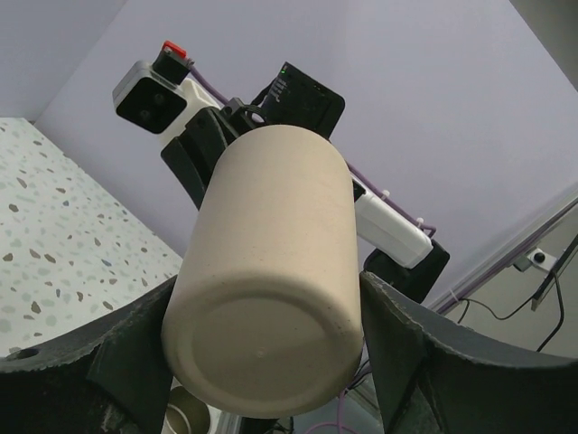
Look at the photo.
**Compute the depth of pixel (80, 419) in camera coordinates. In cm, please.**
It's about 7.0 centimeters away.

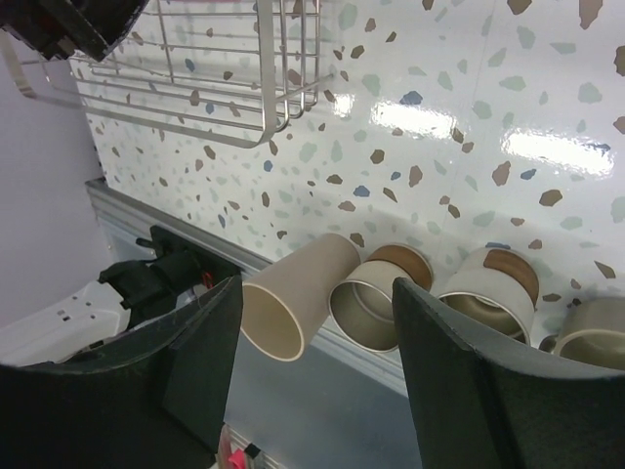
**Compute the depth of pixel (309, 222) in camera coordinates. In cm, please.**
It's about 44.4 centimeters away.

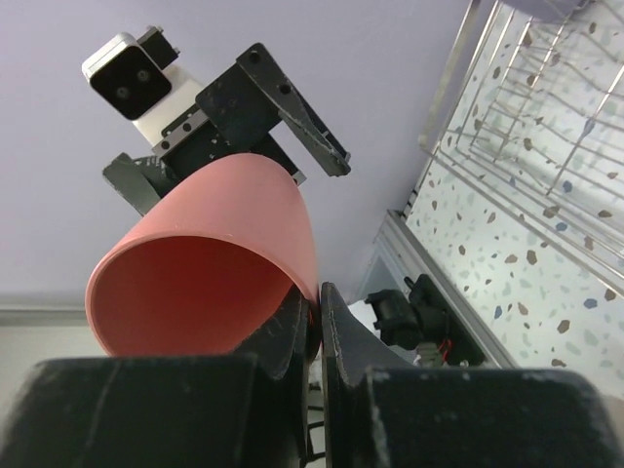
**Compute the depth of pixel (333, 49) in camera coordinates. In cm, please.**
It's about 62.9 centimeters away.

